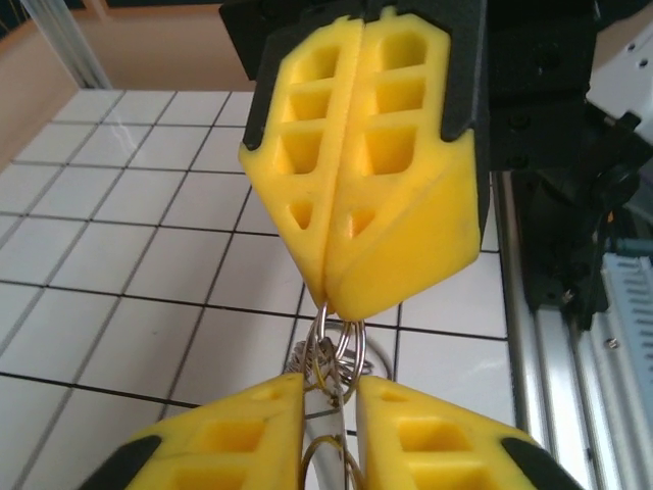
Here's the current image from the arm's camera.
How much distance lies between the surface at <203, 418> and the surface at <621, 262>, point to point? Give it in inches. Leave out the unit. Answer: 18.2
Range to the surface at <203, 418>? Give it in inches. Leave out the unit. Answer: 2.8
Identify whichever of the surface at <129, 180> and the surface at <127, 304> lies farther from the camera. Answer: surface at <129, 180>
